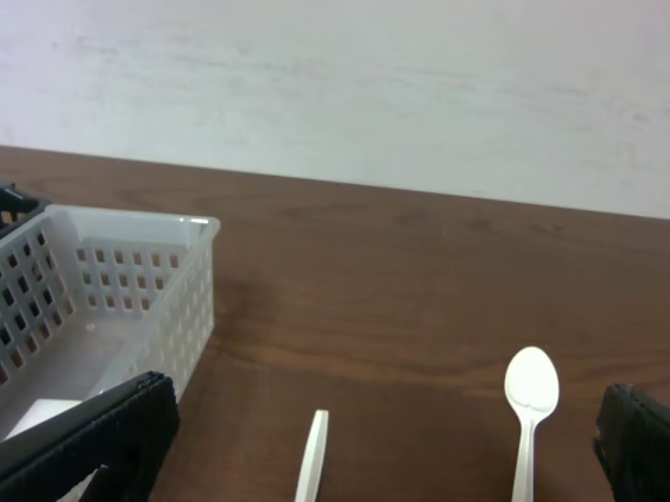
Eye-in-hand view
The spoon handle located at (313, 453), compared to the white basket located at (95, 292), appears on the right side in the image.
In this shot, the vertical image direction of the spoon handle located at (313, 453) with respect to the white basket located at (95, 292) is down.
